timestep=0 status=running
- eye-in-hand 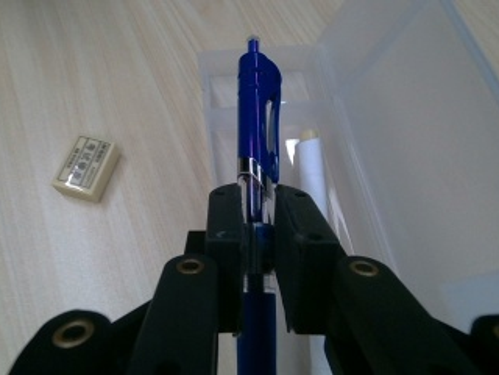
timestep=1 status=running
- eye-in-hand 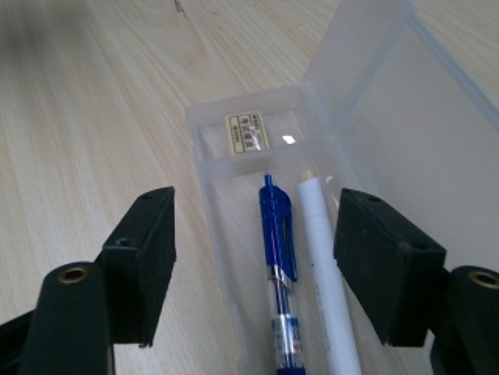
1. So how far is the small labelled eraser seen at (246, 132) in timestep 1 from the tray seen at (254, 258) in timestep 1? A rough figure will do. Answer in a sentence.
The straight-line distance between the small labelled eraser seen at (246, 132) in timestep 1 and the tray seen at (254, 258) in timestep 1 is 0.07m.
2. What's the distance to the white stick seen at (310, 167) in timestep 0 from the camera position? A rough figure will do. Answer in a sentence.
The white stick seen at (310, 167) in timestep 0 appears at a camera distance of 0.18m.
